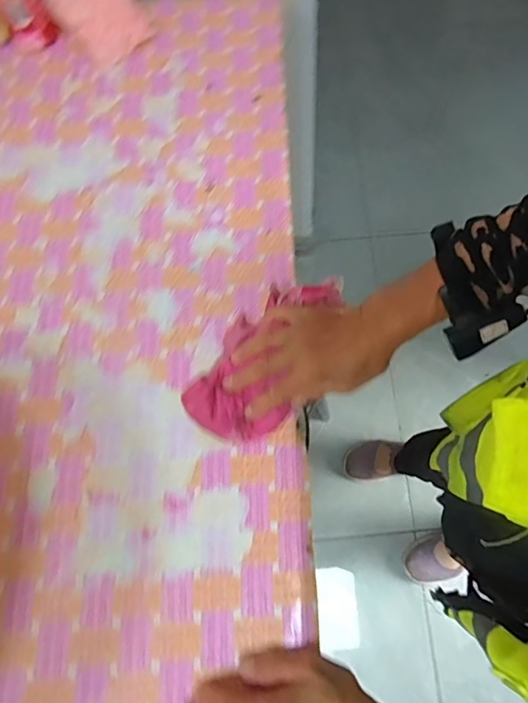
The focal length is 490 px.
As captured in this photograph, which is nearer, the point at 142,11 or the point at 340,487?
the point at 142,11

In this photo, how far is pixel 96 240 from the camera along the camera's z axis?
0.563 metres

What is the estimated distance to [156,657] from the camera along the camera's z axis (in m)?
0.435

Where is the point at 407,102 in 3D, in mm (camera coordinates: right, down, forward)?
(476, -830, 1554)

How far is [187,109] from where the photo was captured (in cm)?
62.0

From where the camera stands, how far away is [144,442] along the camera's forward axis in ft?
1.591

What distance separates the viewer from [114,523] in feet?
1.541

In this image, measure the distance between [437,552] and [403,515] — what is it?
0.364 ft

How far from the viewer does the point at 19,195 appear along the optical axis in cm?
59.3

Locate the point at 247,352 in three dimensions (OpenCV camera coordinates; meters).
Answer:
(-0.016, 0.001, 0.480)

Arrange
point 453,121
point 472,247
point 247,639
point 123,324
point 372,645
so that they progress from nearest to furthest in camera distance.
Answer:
1. point 472,247
2. point 247,639
3. point 123,324
4. point 372,645
5. point 453,121

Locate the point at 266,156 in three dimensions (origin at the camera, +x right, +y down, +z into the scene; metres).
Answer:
(0.003, -0.233, 0.574)

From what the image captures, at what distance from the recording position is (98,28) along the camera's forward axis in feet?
2.100

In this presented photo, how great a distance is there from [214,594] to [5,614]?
18.1 cm

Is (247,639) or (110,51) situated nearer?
(247,639)

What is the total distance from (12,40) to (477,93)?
1.445 m

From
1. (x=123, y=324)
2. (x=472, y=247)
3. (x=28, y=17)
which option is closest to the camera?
(x=472, y=247)

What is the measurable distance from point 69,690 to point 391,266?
48.95 inches

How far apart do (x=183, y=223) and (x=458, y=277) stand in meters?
0.319

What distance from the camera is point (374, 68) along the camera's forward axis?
1.565 meters

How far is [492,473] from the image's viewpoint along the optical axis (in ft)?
1.022

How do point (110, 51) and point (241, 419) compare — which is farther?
point (110, 51)

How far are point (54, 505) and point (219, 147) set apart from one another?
42.4 centimetres
